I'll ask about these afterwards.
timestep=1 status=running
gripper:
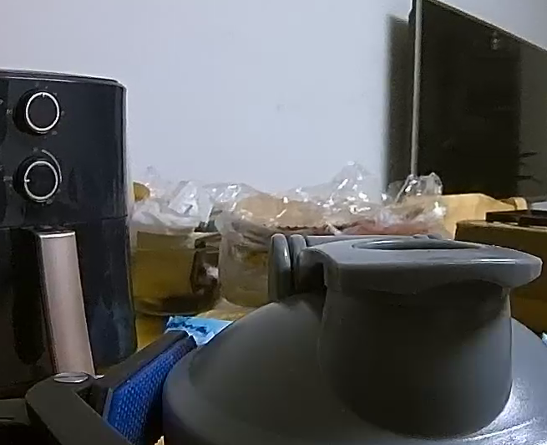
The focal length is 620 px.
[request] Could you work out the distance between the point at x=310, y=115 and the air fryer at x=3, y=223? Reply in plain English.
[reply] approx 100.9 centimetres
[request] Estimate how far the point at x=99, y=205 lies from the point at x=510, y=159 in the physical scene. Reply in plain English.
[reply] It comes to 170.4 centimetres.
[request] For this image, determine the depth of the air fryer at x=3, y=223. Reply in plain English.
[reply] Depth: 49.1 centimetres.
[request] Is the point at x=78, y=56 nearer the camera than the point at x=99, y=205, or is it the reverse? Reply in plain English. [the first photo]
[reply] The point at x=99, y=205 is nearer the lens.
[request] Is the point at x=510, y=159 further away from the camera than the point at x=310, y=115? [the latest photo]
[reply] Yes.
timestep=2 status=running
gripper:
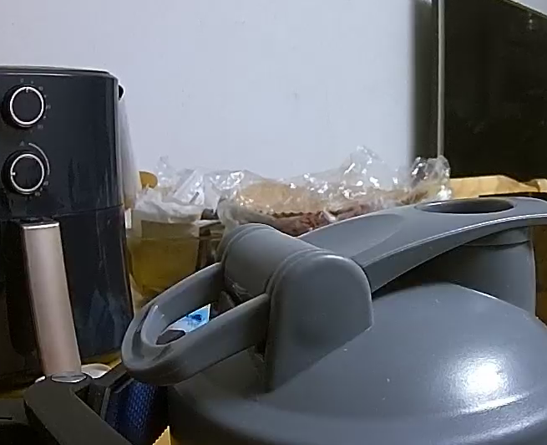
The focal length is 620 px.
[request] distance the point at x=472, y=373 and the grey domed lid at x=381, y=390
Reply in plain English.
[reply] It comes to 1.5 centimetres.
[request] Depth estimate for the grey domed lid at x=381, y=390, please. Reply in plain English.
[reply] About 9.2 centimetres.
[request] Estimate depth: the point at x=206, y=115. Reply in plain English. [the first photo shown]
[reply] 121.2 centimetres.
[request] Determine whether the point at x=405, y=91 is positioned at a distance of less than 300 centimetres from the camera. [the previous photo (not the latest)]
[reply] Yes.
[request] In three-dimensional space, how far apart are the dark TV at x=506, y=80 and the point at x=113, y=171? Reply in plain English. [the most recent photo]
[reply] About 145.1 centimetres apart.
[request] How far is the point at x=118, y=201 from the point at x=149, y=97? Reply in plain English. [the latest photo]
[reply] Roughly 52.8 centimetres in a straight line.
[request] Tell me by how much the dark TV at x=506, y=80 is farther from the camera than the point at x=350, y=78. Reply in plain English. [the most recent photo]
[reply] Around 28.9 centimetres deeper.
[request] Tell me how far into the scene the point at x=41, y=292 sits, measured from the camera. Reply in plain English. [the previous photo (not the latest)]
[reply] Looks like 47.3 centimetres.
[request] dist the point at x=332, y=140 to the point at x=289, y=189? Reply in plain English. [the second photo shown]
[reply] Roughly 77.0 centimetres.
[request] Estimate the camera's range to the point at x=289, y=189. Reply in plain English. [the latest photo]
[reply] About 68.2 centimetres from the camera.
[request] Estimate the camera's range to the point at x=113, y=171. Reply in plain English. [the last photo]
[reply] That's 62.5 centimetres.
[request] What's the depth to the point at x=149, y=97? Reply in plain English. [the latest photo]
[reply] Estimated at 111.5 centimetres.
